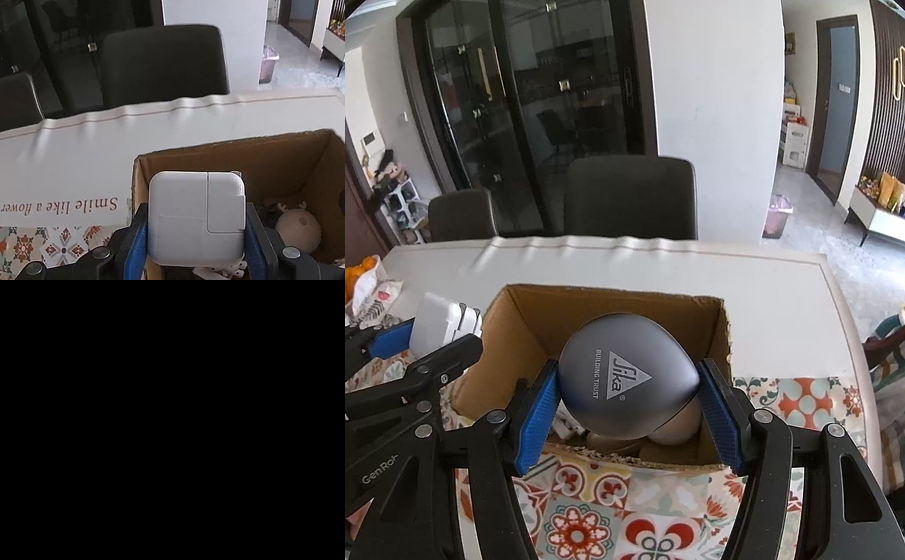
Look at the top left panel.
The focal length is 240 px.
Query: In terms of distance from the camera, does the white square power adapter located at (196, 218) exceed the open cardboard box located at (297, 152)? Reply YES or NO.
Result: NO
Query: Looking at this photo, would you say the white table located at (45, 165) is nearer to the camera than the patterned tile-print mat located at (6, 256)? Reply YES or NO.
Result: NO
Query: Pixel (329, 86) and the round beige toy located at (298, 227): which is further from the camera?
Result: Pixel (329, 86)
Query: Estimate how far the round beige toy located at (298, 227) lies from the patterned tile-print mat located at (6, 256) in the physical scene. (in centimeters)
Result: Approx. 48.2 centimeters
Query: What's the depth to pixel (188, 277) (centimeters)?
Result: Approx. 26.4 centimeters
